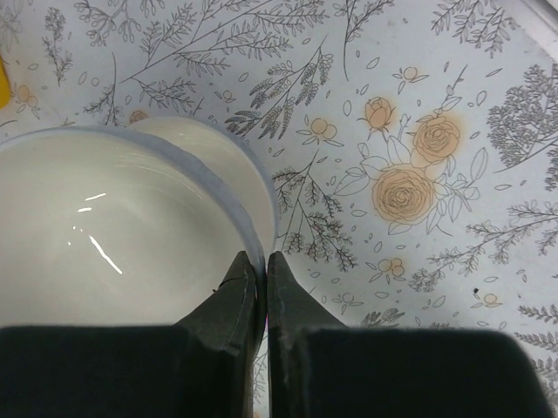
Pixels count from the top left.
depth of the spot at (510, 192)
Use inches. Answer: roughly 9.4 in
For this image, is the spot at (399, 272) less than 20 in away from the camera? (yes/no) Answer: yes
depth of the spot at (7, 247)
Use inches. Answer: roughly 5.7 in
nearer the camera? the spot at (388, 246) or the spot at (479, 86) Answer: the spot at (479, 86)
